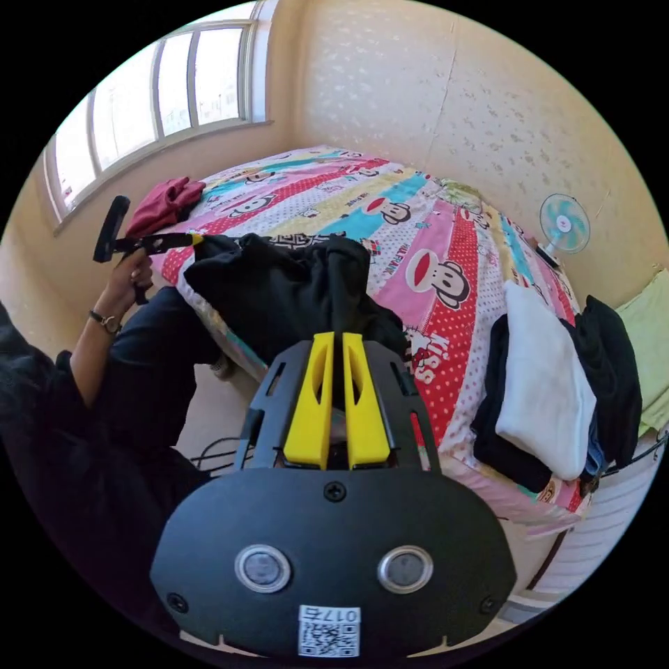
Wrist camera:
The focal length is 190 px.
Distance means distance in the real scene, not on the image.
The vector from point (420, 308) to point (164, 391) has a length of 54 cm.
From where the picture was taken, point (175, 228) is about 46 cm away.
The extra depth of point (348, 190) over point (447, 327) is 30 cm.
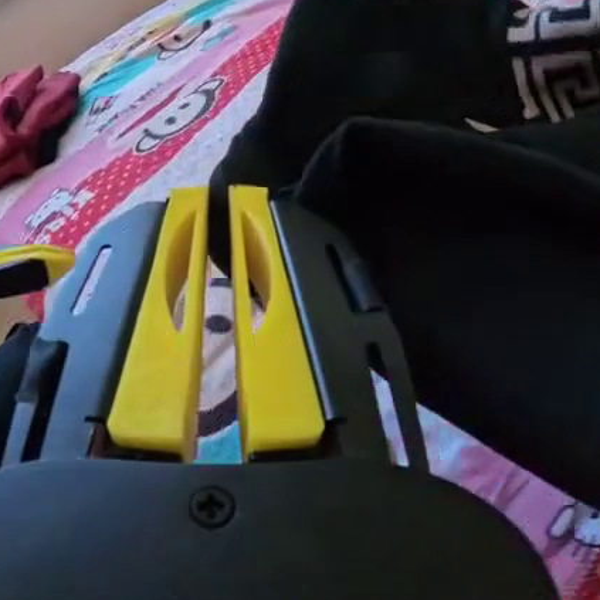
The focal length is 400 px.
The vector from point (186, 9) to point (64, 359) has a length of 115 cm.
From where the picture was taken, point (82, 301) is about 8 cm away.
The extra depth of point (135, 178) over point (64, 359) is 41 cm.
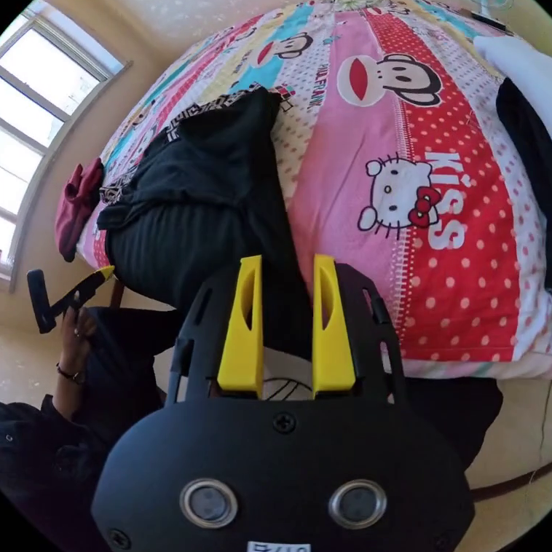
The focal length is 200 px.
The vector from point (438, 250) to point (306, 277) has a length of 11 cm.
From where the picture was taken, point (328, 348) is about 7 cm away.
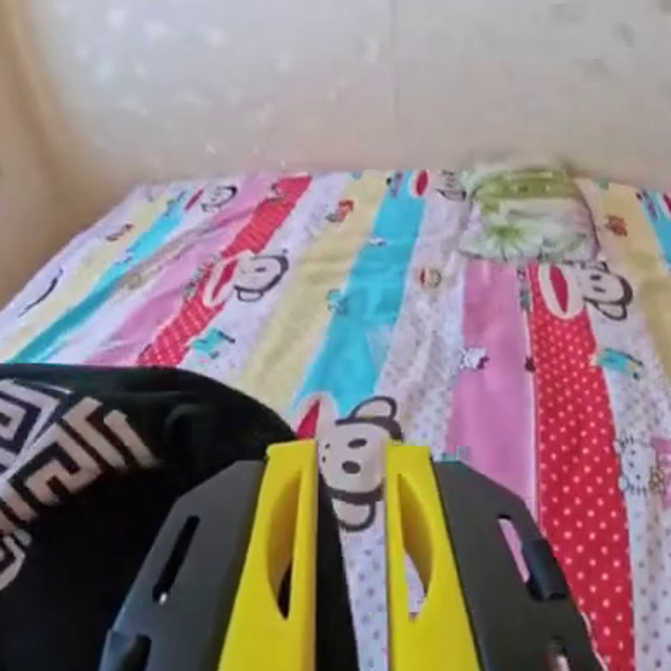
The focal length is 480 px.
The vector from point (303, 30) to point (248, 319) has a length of 88 cm.
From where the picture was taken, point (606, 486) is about 48 cm away.
